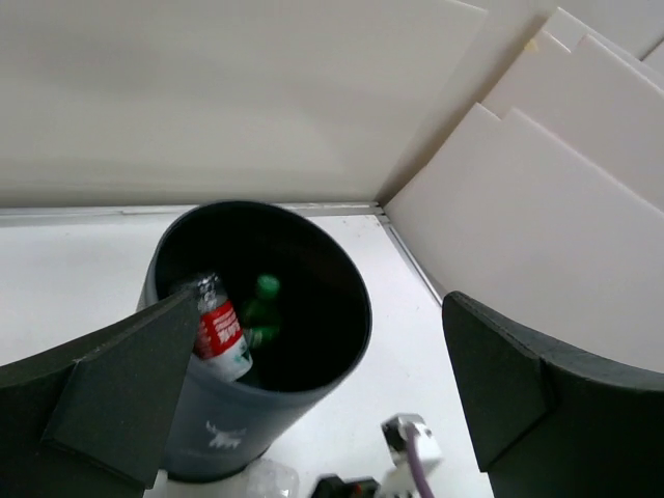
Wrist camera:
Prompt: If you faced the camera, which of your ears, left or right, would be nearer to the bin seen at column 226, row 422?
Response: Right

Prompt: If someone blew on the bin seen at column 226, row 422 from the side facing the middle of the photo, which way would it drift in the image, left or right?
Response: Left

